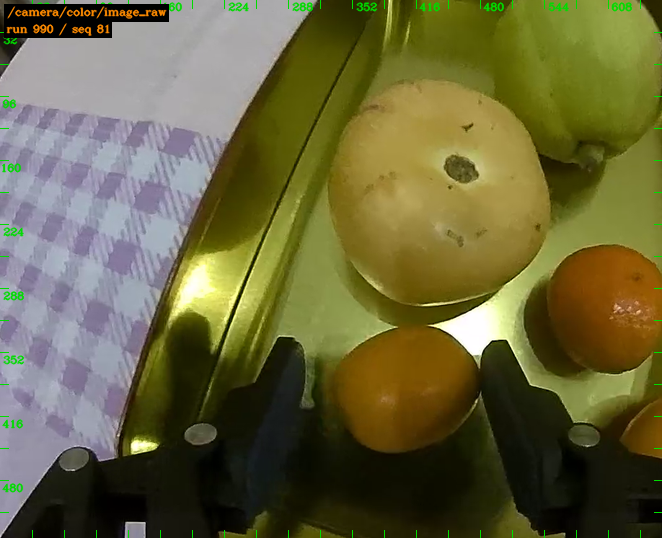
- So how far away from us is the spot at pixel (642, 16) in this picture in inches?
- 3.9 inches.
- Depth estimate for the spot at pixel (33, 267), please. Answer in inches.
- 6.8 inches.
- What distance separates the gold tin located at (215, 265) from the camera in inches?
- 4.9 inches.
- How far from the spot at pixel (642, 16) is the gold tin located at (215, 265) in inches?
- 6.2 inches.
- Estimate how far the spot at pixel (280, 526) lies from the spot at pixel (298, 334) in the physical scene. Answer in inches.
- 2.6 inches.
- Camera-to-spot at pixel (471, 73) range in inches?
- 6.6 inches.
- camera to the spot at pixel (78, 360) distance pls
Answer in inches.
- 6.1 inches.
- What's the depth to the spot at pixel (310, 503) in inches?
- 5.1 inches.
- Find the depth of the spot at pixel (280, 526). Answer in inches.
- 5.0 inches.
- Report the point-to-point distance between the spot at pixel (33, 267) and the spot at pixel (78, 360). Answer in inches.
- 2.1 inches.
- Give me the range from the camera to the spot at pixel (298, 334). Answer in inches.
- 5.8 inches.
